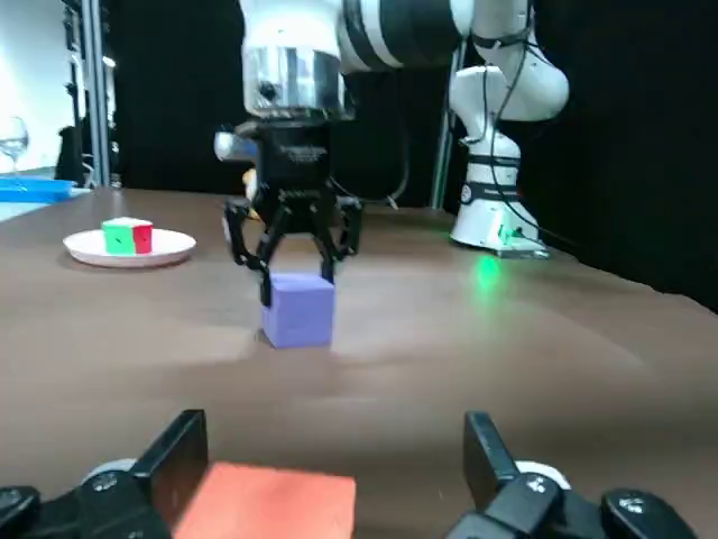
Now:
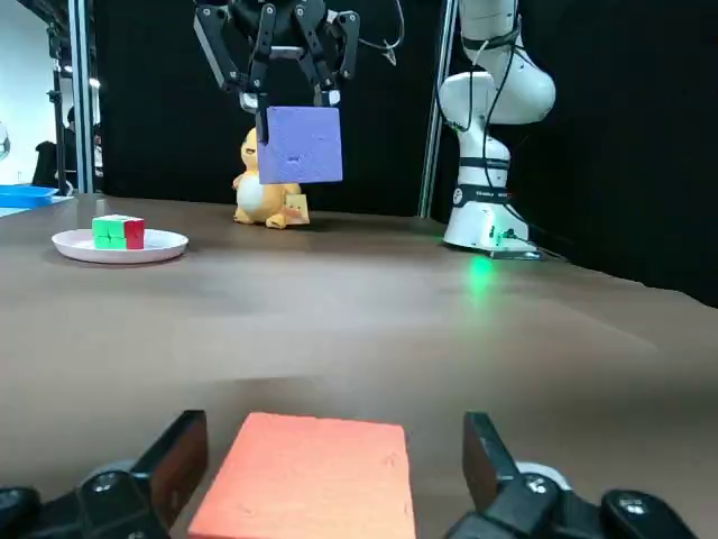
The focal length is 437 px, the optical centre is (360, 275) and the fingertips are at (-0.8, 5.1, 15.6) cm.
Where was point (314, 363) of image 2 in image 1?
[316, 369]
